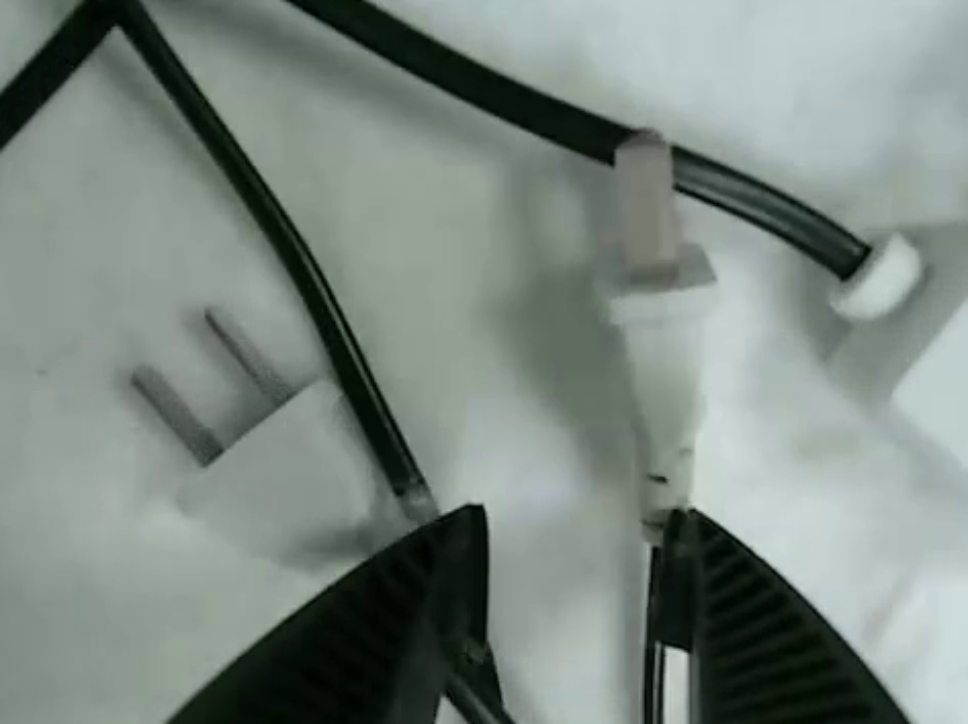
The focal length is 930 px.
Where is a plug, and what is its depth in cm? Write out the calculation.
Position in the image: (297, 487)
Edge pixels: (184, 483), (343, 403)
Span in the image = sqrt((343 - 184)**2 + (483 - 403)**2) = 178 px
True span ~ 2.5 cm
Distance = focal length * true span / span in the image = 930 * 2.5 / 178 = 13.1 cm
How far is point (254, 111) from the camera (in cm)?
12.3
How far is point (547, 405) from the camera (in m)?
0.135
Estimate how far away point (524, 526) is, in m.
0.140
